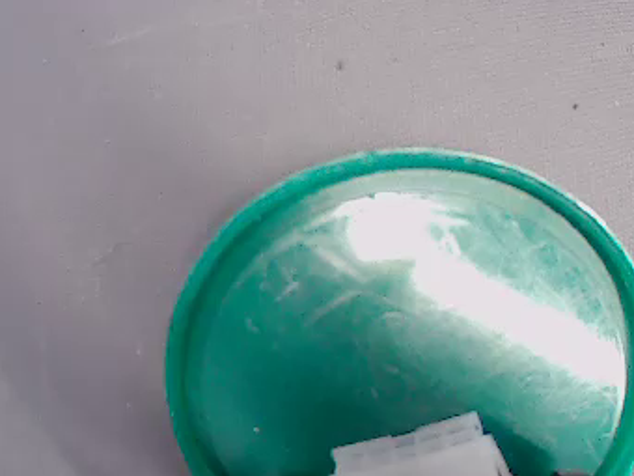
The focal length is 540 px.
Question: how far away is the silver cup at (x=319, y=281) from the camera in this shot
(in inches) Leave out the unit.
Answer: Not in the image

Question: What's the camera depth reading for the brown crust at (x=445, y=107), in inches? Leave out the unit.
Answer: Brown crust not visible

